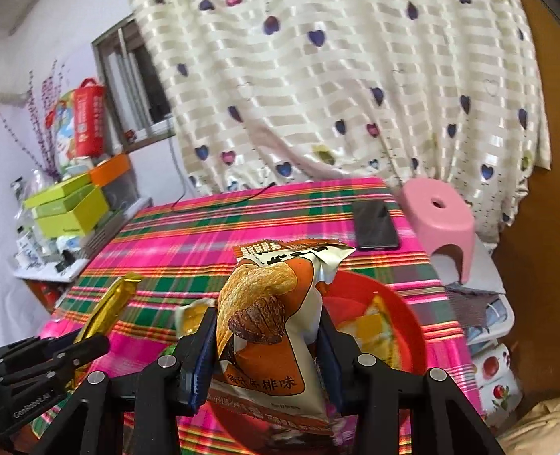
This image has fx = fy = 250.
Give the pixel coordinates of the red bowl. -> (406, 329)
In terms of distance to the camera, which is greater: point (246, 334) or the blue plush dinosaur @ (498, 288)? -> The camera can't see the blue plush dinosaur from here.
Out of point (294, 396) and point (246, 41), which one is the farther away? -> Point (246, 41).
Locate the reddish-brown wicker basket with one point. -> The camera can't see the reddish-brown wicker basket from here.
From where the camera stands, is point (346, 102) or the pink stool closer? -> The pink stool.
